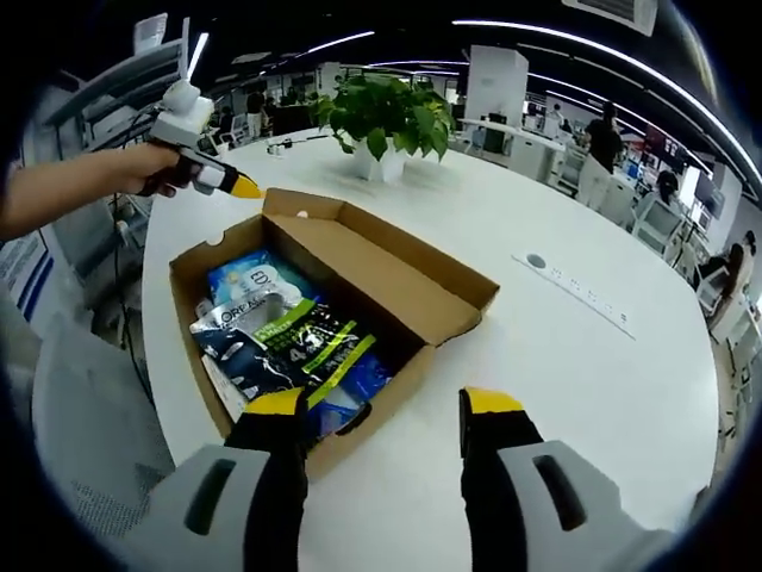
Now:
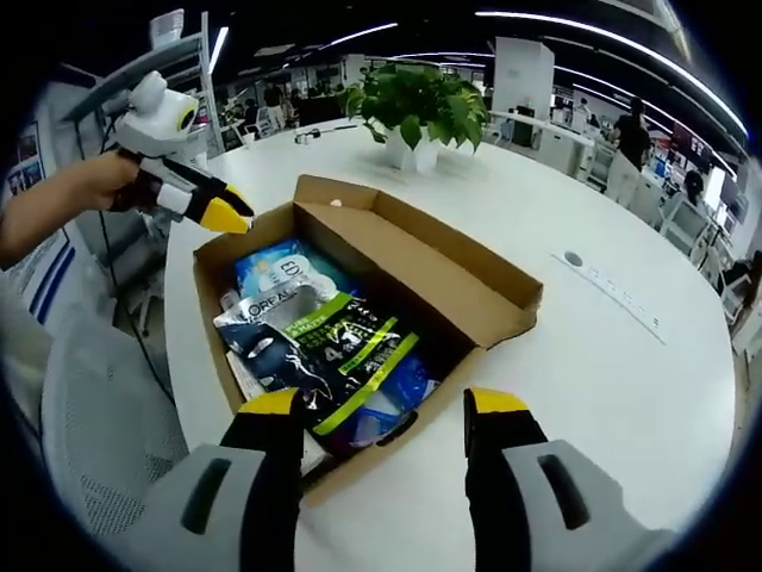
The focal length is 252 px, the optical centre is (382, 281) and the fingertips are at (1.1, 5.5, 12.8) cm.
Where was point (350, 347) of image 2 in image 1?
[312, 348]
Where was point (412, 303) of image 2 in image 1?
[369, 307]
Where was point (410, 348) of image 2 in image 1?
[366, 348]
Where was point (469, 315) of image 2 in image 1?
[422, 316]
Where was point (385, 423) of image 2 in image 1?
[345, 416]
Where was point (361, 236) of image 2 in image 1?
[324, 247]
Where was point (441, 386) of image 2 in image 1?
[392, 381]
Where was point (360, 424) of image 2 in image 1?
[323, 418]
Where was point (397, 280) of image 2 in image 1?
[355, 287]
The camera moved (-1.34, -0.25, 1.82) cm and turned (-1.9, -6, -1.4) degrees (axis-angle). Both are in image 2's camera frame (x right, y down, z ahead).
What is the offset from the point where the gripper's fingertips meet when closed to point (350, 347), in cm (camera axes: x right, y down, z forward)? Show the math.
In image 1: (312, 348)
Lens distortion: too large to triangulate
Estimated depth ≈ 18.9 cm
Right of the camera ≈ -2.5 cm
Down from the camera ≈ 5.1 cm
Offset = (right, down, depth) − fingertips = (-2.5, 5.1, 18.9) − (1.1, 5.5, 12.8) = (-3.6, -0.4, 6.1) cm
Between the fingers? no
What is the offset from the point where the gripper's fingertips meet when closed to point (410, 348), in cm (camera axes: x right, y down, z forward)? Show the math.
In image 1: (366, 348)
Lens distortion: small
With the camera's turn undone = (366, 348) rotated by (1.9, 6, 1.4) degrees = (391, 339)
Parallax in x = 391 − 410 = -19 px
Pixels from centre = 391 − 382 = 9 px
Depth = (focal length × move right − pixels from centre × move ahead) / parallax = (252 × (-1.34) − 9 × 1.82) / (-19) = (-337.68 − 16.38) / (-19) = -354.06 / (-19) = 18.6 cm
Right of the camera ≈ 2.1 cm
Down from the camera ≈ 5.1 cm
Offset = (right, down, depth) − fingertips = (2.1, 5.1, 18.6) − (1.1, 5.5, 12.8) = (1.0, -0.4, 5.8) cm
Between the fingers? no
